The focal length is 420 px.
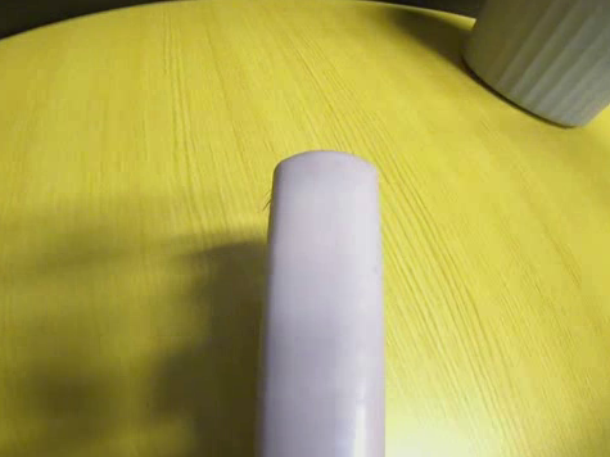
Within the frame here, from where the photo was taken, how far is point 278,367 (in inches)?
3.84

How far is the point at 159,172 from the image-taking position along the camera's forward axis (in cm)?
22.6

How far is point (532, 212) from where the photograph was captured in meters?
0.256

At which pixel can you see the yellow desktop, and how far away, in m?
(32,229), 0.195 m

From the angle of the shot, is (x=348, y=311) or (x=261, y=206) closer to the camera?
(x=348, y=311)

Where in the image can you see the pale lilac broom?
(321, 356)

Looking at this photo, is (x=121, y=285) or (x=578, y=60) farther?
(x=578, y=60)

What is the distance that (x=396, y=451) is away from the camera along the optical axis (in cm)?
15.7

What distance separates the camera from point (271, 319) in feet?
0.348

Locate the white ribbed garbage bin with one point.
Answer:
(572, 30)

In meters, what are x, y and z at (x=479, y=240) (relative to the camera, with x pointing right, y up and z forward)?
(0.105, -0.005, 0.234)

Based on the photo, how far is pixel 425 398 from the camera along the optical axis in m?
0.174

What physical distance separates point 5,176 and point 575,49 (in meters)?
0.445

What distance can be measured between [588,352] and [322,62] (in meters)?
0.309

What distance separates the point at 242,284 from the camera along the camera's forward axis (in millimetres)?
195

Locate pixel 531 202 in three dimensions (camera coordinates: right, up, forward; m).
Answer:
(0.159, 0.029, 0.262)

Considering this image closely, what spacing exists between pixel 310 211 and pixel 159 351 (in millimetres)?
107

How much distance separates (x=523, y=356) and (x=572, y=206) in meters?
0.153

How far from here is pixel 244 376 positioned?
16.8cm

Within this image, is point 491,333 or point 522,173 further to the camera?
point 522,173
